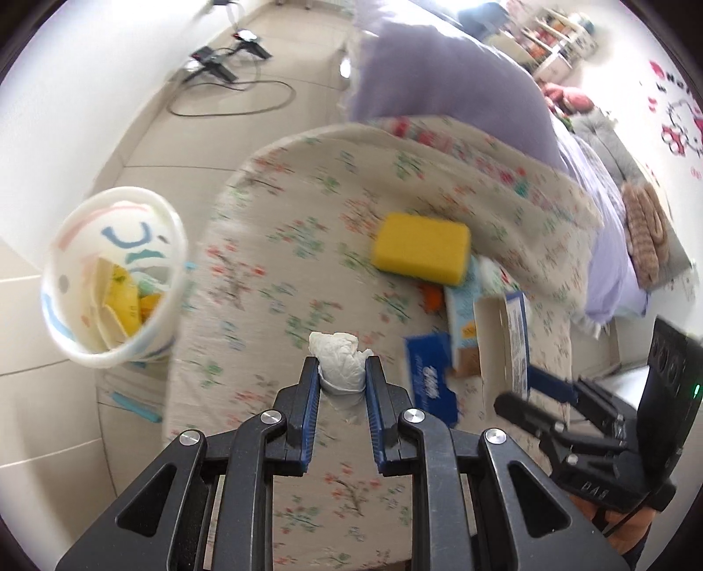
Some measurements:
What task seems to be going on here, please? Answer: Possibly tidying up or discarding rubbish
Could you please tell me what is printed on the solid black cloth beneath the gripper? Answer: The cloth is not solid black; it is pale with a colourful plant-like print.
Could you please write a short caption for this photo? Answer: Gripper holding a crumpled white item
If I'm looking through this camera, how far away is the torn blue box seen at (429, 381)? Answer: I'd say 23.8 centimeters.
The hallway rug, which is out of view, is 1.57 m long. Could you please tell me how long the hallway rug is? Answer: 1.57 m
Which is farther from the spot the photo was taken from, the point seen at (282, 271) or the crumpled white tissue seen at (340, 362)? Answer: I think the point seen at (282, 271).
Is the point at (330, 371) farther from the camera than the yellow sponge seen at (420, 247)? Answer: no
